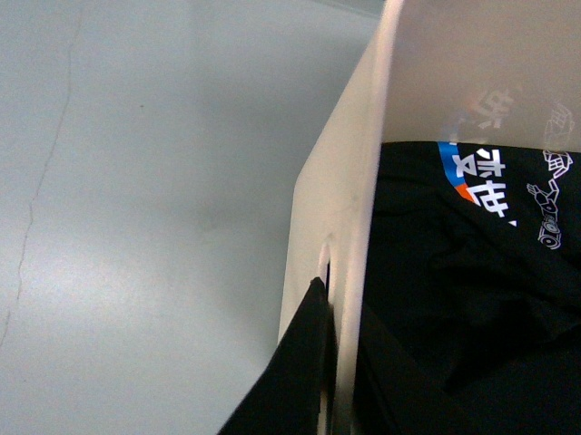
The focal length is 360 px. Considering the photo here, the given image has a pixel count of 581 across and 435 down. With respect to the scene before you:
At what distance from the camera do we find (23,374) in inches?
9.57

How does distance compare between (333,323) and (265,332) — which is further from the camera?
(265,332)

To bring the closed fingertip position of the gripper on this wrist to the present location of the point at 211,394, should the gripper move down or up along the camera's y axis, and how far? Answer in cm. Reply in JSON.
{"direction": "down", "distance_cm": 10.2}

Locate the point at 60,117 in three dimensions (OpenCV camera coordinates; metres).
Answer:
(-0.165, -0.076, 0.258)

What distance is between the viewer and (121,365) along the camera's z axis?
9.92 inches

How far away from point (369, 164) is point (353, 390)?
4.5 centimetres

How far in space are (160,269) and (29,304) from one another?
0.296 ft

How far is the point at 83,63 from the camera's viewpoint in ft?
0.857

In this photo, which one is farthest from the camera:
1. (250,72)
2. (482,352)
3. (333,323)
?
(250,72)

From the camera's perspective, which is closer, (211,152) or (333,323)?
(333,323)

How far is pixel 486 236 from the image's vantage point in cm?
24.1

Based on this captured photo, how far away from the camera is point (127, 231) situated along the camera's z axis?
0.259 meters

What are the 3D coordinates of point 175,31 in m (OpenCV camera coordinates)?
(-0.086, -0.144, 0.271)

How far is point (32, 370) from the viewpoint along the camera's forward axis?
0.801 feet

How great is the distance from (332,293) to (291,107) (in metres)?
0.220

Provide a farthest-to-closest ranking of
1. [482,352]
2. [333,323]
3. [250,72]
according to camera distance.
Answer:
[250,72] → [482,352] → [333,323]

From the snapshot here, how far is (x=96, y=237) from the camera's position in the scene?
25.7cm

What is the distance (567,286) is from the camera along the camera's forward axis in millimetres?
240

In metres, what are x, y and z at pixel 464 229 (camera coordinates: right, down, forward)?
(0.117, 0.005, 0.243)

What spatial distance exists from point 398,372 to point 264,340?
0.211 m

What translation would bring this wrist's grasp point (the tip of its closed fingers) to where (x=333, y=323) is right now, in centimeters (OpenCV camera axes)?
(0.1, 0.2, -1.7)

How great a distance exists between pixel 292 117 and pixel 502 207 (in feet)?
0.542

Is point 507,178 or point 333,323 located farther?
point 507,178

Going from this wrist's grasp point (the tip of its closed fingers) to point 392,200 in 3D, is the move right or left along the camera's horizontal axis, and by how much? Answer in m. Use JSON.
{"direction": "right", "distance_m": 0.058}

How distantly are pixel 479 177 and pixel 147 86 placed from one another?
0.249 meters

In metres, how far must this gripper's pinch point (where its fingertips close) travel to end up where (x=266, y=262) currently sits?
0.169

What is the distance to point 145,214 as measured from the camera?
0.262m
